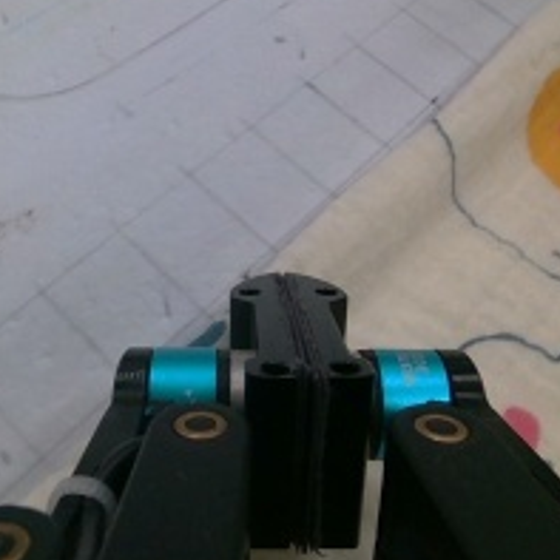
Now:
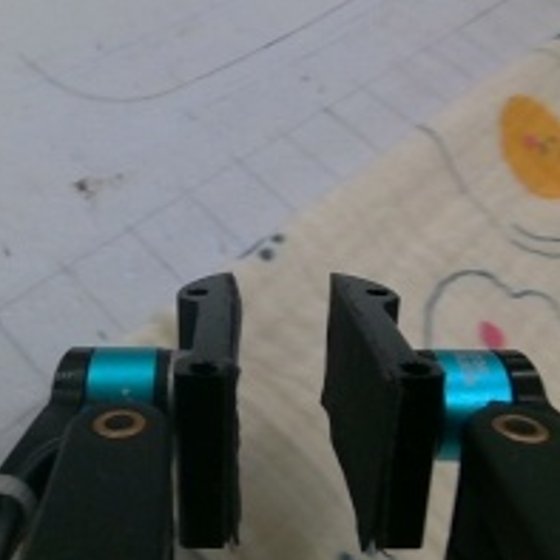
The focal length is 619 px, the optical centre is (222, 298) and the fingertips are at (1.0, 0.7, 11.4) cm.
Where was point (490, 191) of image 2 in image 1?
[515, 211]
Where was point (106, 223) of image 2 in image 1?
[11, 285]
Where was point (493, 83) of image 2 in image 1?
[523, 41]
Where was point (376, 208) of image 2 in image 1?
[375, 237]
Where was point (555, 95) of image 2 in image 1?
out of view
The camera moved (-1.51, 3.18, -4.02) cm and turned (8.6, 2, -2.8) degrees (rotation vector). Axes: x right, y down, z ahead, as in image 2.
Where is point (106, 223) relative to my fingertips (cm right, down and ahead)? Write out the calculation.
Same point in image 1: (11, 285)
Lens distortion: small
Corrected for the turn = (11, 285) rotated by (-8.6, -2, 2.8) degrees = (-16, 368)
Shift in y = 368 - 223 = 145 px
Pixels from centre = 368 - 298 = 70 px
Depth = (focal length · move down - pixels from centre · move ahead) / shift = (619 · 3.18 - 70 · (-4.02)) / 145 = (1968.42 - (-281.4)) / 145 = 2249.82 / 145 = 15.5 cm
Right of the camera = (x - centre x) · depth / focal length = (106 - 222) · 15.5 / 619 = -2.9 cm
Down from the camera = (y - centre y) · depth / focal length = (223 - 298) · 15.5 / 619 = -1.9 cm
From the fingertips = (right, down, depth) - fingertips = (-2.9, -1.9, 15.5) - (1.0, 0.7, 11.4) = (-3.9, -2.6, 4.1) cm
Between the fingers? no
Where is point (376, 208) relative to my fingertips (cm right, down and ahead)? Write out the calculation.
Same point in image 1: (375, 237)
Lens distortion: small
Corrected for the turn = (375, 237) rotated by (-8.6, -2, 2.8) degrees = (352, 337)
Shift in y = 337 - 208 = 129 px
Pixels from centre = 337 - 298 = 39 px
Depth = (focal length · move down - pixels from centre · move ahead) / shift = (619 · 3.18 - 39 · (-4.02)) / 129 = (1968.42 - (-156.78)) / 129 = 2125.2 / 129 = 16.5 cm
Right of the camera = (x - centre x) · depth / focal length = (376 - 222) · 16.5 / 619 = 4.1 cm
Down from the camera = (y - centre y) · depth / focal length = (208 - 298) · 16.5 / 619 = -2.4 cm
From the fingertips = (right, down, depth) - fingertips = (4.1, -2.4, 16.5) - (1.0, 0.7, 11.4) = (3.1, -3.1, 5.1) cm
Between the fingers? no
